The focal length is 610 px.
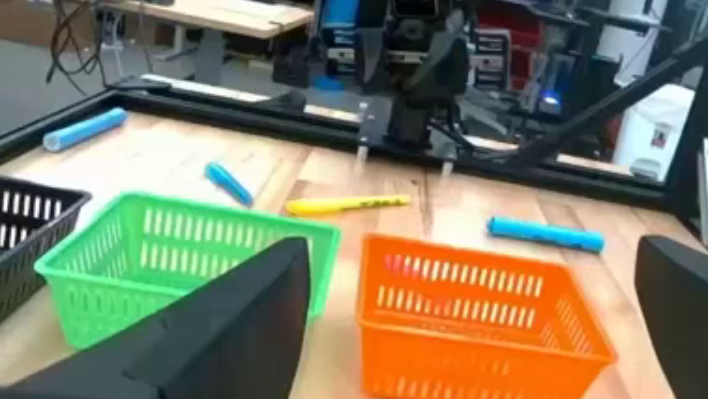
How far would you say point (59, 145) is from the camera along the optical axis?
62.6 centimetres

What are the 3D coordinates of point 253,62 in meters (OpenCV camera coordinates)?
(-0.439, -0.615, 2.748)

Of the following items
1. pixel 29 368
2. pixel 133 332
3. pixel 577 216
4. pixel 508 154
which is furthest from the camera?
pixel 508 154

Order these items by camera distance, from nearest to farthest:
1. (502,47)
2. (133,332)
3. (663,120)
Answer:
(133,332)
(502,47)
(663,120)

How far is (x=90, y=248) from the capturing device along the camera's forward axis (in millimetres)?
389

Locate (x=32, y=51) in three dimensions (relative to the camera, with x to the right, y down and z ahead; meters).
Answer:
(-1.838, -0.862, 3.669)

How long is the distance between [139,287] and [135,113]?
1.572 ft

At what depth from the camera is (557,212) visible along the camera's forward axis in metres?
0.696

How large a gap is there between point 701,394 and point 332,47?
21.36 inches

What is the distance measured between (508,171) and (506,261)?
0.353 meters

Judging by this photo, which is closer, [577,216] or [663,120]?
[577,216]

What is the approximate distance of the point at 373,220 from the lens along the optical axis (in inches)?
23.42

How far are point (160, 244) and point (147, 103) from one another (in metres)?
0.385

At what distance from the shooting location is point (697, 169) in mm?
706

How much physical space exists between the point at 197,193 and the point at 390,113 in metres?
0.295

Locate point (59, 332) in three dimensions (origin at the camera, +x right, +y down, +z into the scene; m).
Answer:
(-0.169, 0.076, 0.378)

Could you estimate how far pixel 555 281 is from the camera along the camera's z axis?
1.420 ft

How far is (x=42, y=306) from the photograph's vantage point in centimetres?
39.6

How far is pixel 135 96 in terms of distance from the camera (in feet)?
2.563

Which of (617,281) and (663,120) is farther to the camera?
(663,120)

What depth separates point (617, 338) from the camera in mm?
468

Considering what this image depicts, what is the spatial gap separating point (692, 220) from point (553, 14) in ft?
10.327
